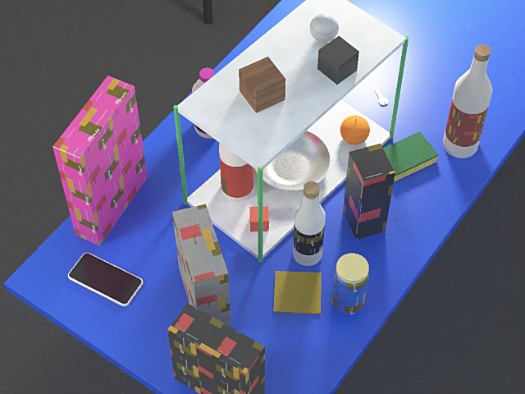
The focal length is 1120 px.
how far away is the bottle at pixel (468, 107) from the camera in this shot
~2.3 m
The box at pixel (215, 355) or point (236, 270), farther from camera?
point (236, 270)
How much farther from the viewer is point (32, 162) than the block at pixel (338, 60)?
~1.2 m
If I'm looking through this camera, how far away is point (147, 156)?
~2.4 m
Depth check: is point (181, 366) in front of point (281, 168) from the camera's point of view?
yes
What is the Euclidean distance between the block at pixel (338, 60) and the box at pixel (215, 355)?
~0.6 m
